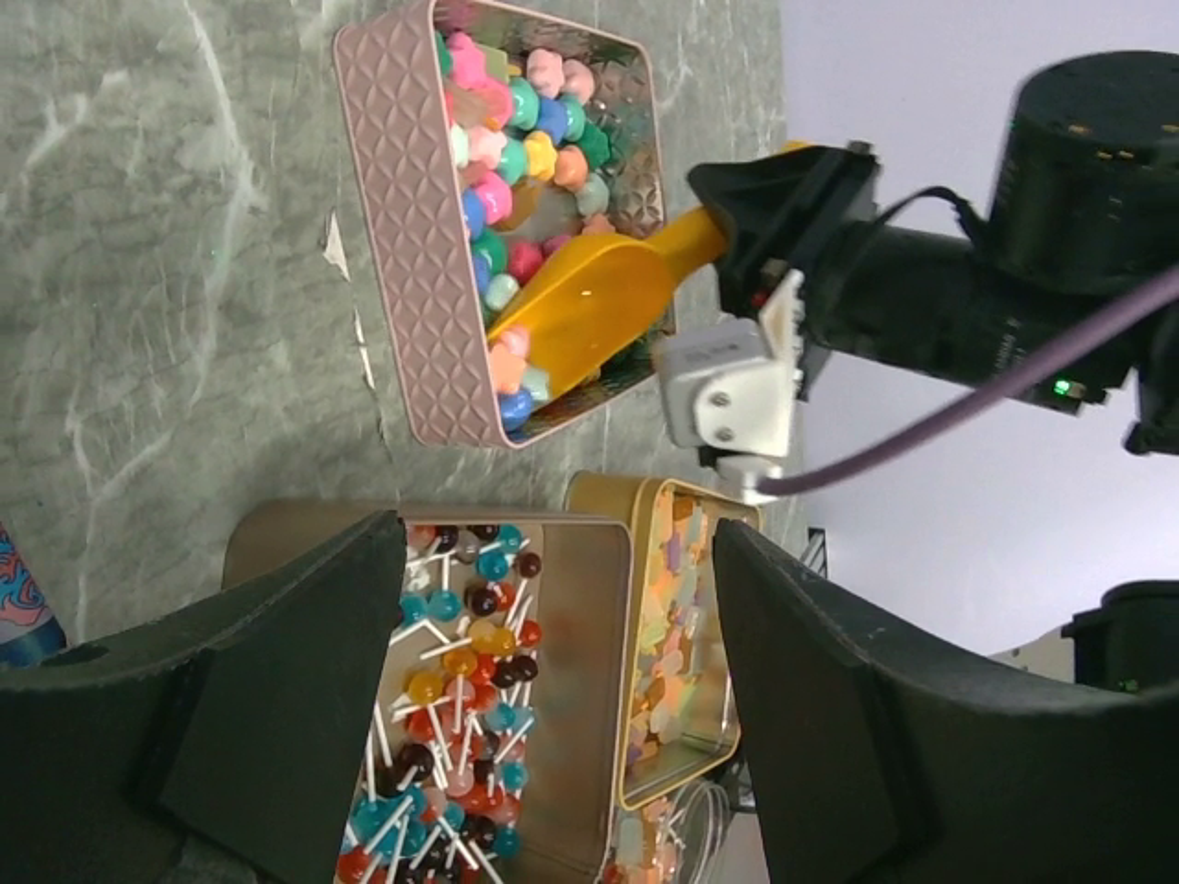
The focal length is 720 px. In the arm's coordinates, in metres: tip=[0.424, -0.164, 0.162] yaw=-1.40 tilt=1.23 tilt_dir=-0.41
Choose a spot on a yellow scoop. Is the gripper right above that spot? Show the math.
Yellow scoop: pixel (603, 286)
Spot straight below the gripper: (181, 503)
Gap right in the image ≈ 0.171 m
Gap up in the image ≈ 0.100 m
Image right, in the arm's axes = (cos(yaw), sin(yaw)) = (cos(-1.40), sin(-1.40)) = (0.170, -0.985)
Image up, in the arm's axes = (-sin(yaw), cos(yaw)) = (0.985, 0.170)
Move = gap right × image right + gap up × image up = 0.171 × (0.170, -0.985) + 0.100 × (0.985, 0.170) = (0.128, -0.151) m
New position = tip + move = (0.424, -0.164) + (0.128, -0.151) = (0.552, -0.315) m
Distance to move = √(0.128² + (-0.151)²) = 0.198 m
Lined up (within 0.02 m)? 0.198 ≥ 0.02, so no
